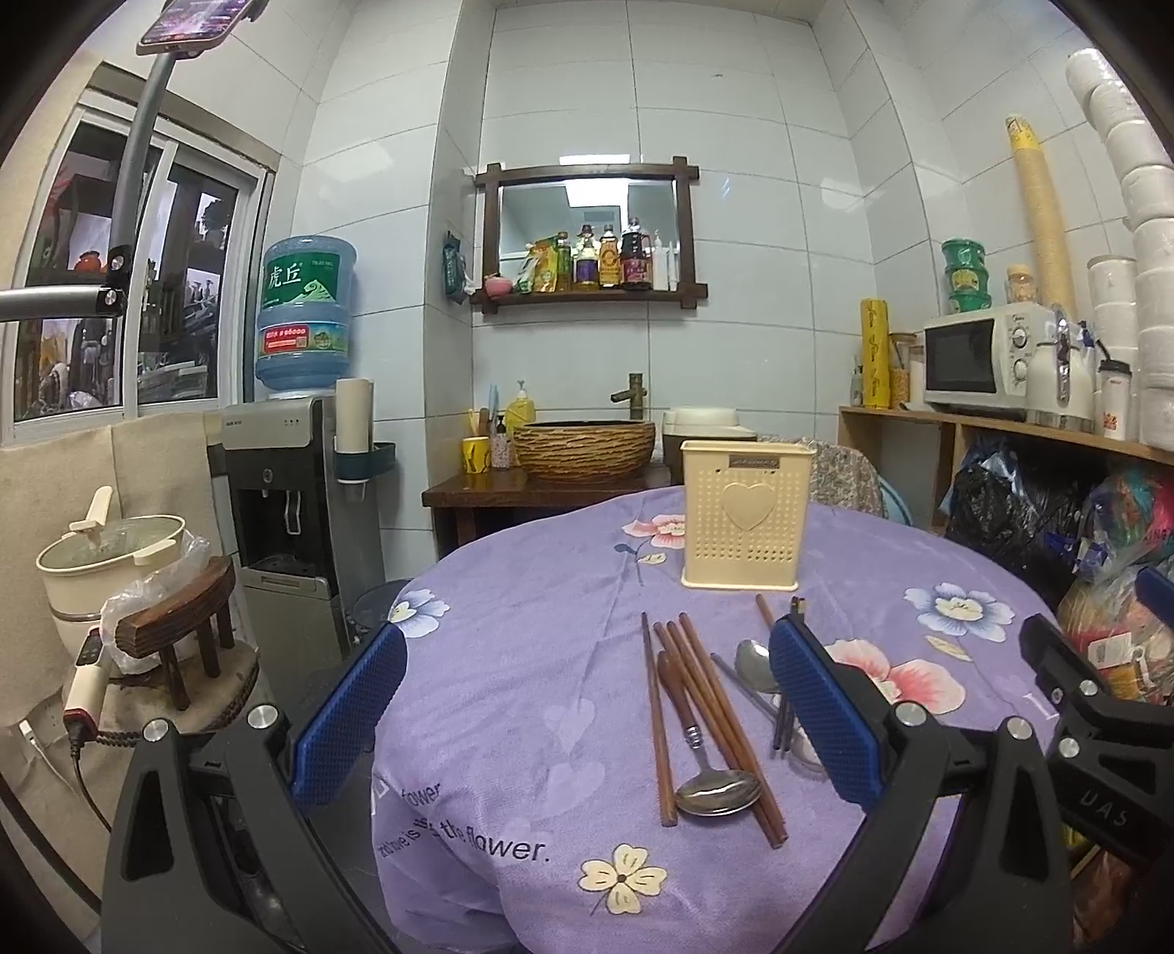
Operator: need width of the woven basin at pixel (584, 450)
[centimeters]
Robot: 14.3 centimeters
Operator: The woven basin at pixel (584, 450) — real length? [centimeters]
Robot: It's 34.3 centimeters long.
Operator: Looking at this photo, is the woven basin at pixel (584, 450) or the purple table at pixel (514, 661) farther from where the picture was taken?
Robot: The woven basin is farther.
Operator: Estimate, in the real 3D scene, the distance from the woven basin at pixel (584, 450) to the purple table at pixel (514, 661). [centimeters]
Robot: Just about 75.0 centimeters.
